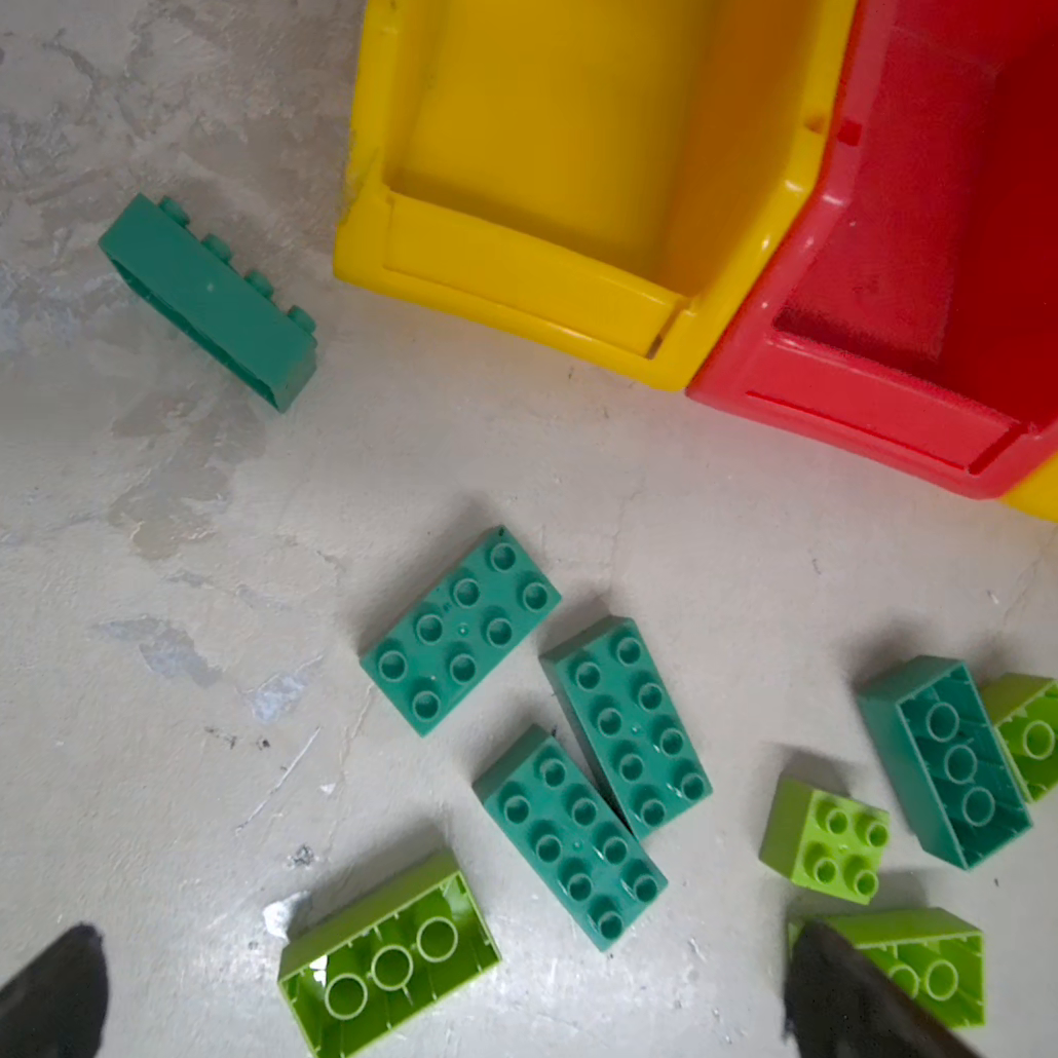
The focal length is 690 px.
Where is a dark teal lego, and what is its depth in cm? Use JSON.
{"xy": [180, 274], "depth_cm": 20.2}
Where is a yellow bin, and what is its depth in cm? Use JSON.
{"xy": [591, 111], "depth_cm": 25.2}
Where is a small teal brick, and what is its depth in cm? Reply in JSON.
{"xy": [570, 834], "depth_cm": 22.9}
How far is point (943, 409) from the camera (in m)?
0.225
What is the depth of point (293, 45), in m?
0.241
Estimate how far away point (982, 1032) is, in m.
0.271
